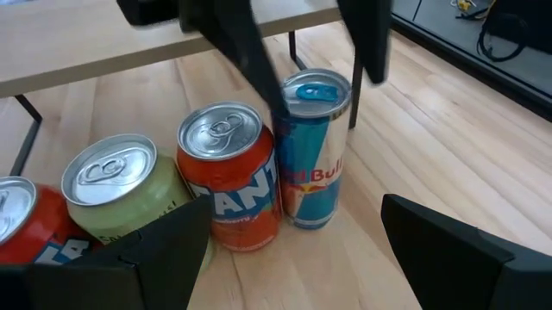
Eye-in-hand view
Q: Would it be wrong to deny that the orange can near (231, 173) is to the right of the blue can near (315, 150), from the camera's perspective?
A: no
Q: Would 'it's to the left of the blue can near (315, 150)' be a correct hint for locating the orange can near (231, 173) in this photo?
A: yes
